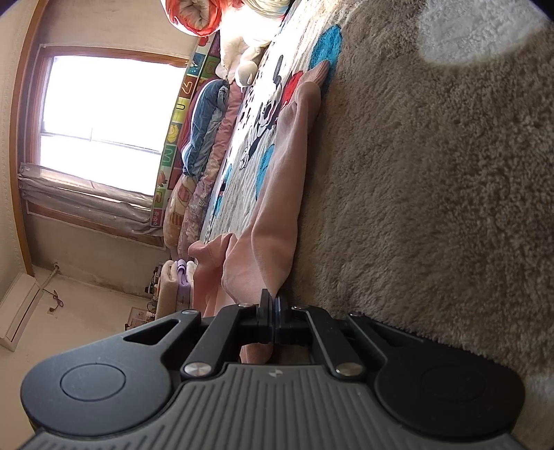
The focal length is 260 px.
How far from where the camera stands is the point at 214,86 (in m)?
1.133

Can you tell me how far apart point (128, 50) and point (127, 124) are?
0.577m

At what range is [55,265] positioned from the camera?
2.053 metres

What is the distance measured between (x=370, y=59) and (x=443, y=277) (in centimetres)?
12.4

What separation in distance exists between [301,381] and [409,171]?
76mm

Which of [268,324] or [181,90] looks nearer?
[268,324]

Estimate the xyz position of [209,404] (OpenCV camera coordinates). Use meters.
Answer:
(-0.013, 0.036, 0.044)

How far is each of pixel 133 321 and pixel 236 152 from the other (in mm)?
2143

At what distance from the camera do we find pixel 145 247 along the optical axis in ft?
6.990

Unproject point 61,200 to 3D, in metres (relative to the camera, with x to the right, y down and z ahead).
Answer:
(-1.794, -0.281, 1.621)

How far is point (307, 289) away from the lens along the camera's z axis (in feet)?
0.448

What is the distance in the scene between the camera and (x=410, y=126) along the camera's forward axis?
83mm

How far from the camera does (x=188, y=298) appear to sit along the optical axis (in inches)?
26.76

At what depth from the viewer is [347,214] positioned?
11.4 cm

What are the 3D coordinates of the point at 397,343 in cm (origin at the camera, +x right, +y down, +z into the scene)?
(3.5, 3.1, 6.3)

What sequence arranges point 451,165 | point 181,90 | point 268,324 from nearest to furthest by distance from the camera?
point 451,165, point 268,324, point 181,90

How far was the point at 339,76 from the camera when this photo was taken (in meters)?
0.154

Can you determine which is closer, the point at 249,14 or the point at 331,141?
the point at 331,141

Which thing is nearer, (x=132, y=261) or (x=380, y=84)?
(x=380, y=84)

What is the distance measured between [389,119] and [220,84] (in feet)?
4.210

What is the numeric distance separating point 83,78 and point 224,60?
4.106ft

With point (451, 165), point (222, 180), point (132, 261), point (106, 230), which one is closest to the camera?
point (451, 165)

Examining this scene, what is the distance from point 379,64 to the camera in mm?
106
